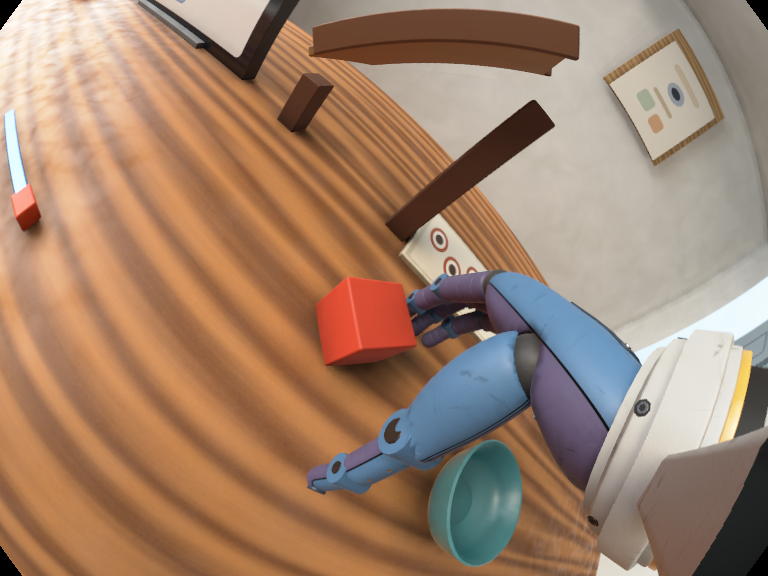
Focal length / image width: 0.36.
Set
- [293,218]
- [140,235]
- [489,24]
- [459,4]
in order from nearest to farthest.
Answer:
[489,24] < [140,235] < [293,218] < [459,4]

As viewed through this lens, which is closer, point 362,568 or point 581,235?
point 362,568

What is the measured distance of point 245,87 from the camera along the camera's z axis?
0.268m

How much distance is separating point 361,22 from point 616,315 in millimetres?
3230

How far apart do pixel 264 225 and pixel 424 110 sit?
2.238 meters

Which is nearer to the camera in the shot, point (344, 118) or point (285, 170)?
point (285, 170)

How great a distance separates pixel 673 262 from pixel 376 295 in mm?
3080

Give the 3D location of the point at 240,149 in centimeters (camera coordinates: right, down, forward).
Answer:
(-14.2, -13.7, 22.7)

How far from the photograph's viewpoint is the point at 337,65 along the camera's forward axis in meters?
0.483

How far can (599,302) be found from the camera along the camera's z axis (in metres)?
2.219

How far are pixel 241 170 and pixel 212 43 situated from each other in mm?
275

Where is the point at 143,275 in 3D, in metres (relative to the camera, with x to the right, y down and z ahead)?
(-0.157, -0.008, 0.134)

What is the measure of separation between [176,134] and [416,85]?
7.344 feet

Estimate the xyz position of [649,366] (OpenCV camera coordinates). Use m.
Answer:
(0.064, 0.019, 0.043)

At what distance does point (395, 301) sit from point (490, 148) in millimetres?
164

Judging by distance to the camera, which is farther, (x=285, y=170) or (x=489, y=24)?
(x=285, y=170)

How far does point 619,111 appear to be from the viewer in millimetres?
1239

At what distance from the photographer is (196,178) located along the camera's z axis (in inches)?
7.28

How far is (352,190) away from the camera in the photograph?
12.08 inches

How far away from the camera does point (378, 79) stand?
1.873 m

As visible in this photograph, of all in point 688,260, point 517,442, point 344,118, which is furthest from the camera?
point 688,260

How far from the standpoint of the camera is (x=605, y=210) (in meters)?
1.743

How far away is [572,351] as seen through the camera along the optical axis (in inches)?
2.45
